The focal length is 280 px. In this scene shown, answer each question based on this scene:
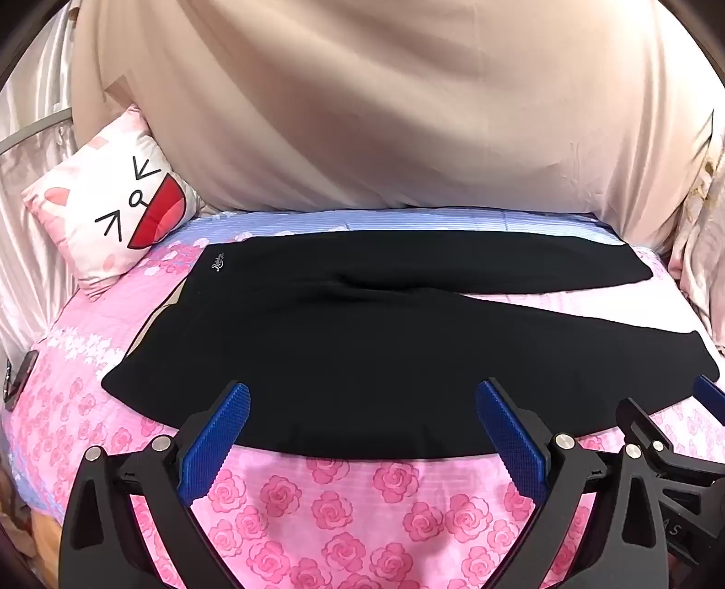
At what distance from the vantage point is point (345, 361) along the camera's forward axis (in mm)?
264

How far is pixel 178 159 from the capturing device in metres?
0.487

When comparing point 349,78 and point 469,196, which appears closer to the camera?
point 349,78

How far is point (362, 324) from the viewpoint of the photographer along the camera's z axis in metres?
0.298

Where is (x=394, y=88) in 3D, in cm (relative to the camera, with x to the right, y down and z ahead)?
(4.5, -29.6, 32.6)

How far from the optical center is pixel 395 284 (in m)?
0.339

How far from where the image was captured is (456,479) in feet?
0.581

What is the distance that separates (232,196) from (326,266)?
0.377 meters

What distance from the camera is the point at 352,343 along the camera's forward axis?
0.280 m

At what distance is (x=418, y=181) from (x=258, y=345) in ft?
1.242

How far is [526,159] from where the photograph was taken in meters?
0.378

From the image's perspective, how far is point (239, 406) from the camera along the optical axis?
0.334ft

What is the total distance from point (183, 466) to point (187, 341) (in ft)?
0.904

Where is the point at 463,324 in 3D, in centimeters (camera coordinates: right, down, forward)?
(11.1, 3.2, 29.5)

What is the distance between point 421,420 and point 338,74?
17.36 inches

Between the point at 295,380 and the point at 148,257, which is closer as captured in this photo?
the point at 295,380

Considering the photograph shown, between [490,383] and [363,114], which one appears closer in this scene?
[490,383]

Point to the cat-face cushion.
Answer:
(119, 207)
